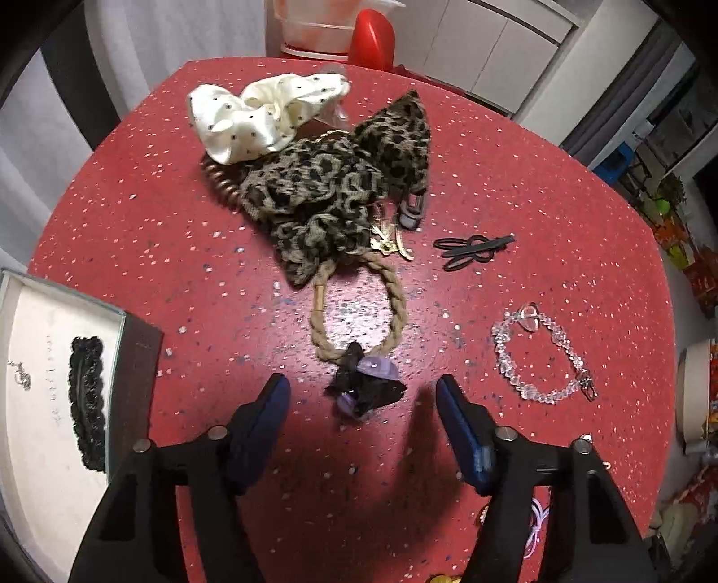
> What distance separates the spot at pixel (394,541) from the camera?
10.2 centimeters
> Measure how far the spot at pixel (420,236) and the spot at pixel (394,541) are from each other.
17.2 centimeters
> What is the depth value of the spot at pixel (264,126)?
11.1 centimeters
> What's the distance to the spot at pixel (457,308) from the camera position?
14.5 centimeters
> Please tell me the depth of the spot at pixel (266,247) as seen from the camera.
14.0 centimeters
> depth of the spot at pixel (420,236) relative to the spot at pixel (285,406), how much more
5.6 centimeters
> At what distance from the camera does the spot at pixel (137,221) appear?
13.3 centimeters
